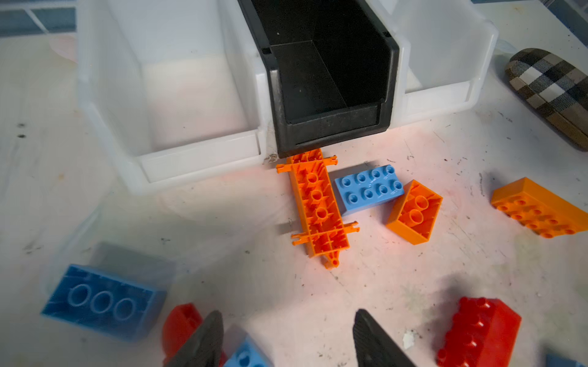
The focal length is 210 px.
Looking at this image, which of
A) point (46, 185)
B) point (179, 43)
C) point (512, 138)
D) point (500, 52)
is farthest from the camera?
point (500, 52)

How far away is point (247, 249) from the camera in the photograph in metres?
0.18

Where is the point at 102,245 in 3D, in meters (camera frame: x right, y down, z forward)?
(-0.153, 0.038, 0.171)

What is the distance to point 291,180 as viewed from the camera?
0.21 meters

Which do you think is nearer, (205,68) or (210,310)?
(210,310)

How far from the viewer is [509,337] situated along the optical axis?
15.7cm

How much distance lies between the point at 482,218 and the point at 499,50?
296 mm

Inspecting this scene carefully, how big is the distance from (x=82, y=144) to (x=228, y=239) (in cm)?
17.0

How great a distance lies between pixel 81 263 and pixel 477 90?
413 millimetres

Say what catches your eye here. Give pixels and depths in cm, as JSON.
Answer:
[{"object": "upside-down orange brick", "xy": [414, 210], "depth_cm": 19.1}, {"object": "studs-up blue brick", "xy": [369, 188], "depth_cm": 19.8}, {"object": "black bin", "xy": [330, 127], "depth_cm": 19.4}, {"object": "mat", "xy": [223, 223], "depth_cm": 18.8}, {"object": "half-hidden blue brick", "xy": [244, 355], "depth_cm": 14.0}]

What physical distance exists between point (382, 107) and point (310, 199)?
0.11m

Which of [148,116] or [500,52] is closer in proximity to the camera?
[148,116]

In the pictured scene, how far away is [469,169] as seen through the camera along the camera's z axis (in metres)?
0.24

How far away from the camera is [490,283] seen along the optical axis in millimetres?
198

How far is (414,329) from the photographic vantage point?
176 millimetres

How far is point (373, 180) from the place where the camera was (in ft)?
0.66

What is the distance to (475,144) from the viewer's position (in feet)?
0.84

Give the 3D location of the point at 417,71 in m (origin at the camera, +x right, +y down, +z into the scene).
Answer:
(0.178, -0.161, 0.281)
